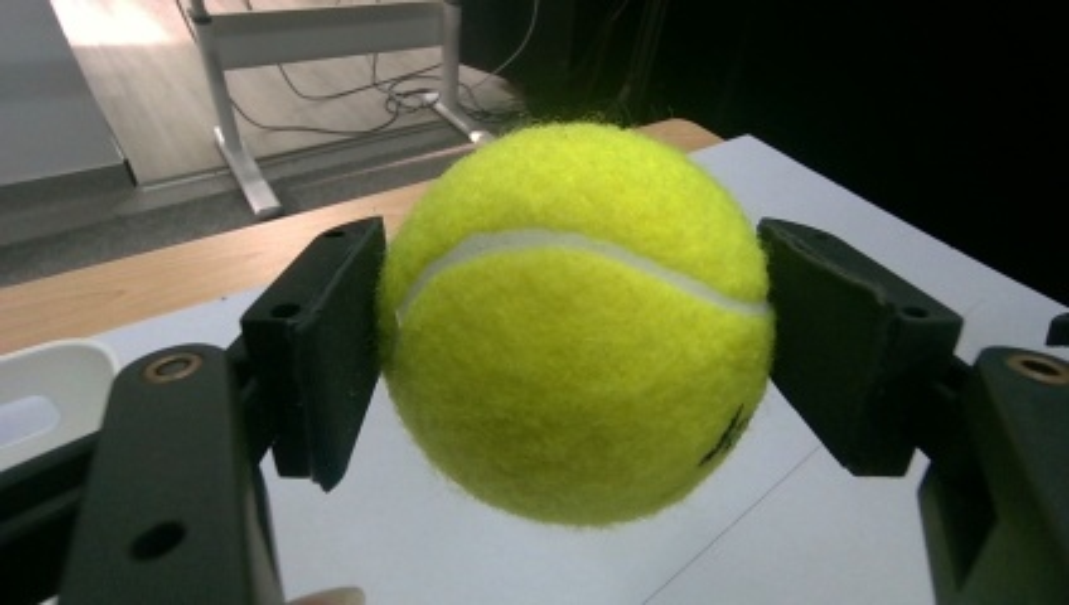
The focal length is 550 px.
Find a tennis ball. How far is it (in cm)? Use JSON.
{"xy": [576, 313], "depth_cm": 7.8}
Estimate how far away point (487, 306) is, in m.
0.080
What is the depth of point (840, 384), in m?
0.085
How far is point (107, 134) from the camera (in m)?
1.479
